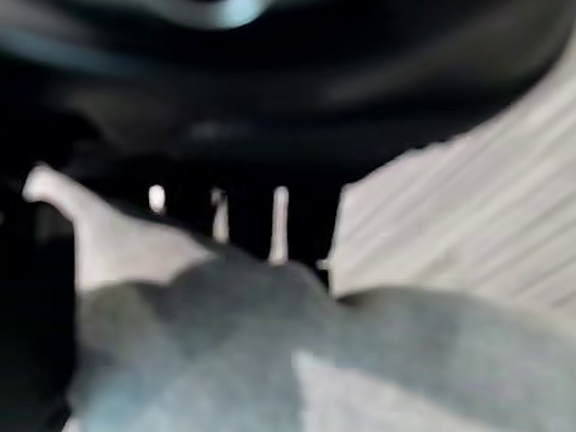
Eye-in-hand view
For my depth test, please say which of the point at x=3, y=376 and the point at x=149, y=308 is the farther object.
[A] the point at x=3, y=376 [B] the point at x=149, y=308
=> B
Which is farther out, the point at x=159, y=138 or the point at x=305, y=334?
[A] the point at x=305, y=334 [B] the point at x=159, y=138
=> A
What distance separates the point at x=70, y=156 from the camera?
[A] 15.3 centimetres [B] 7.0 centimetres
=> B
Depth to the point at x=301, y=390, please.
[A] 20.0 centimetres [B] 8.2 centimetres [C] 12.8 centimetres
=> B
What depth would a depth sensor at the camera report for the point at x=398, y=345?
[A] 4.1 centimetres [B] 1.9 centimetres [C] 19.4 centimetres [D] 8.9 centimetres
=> D
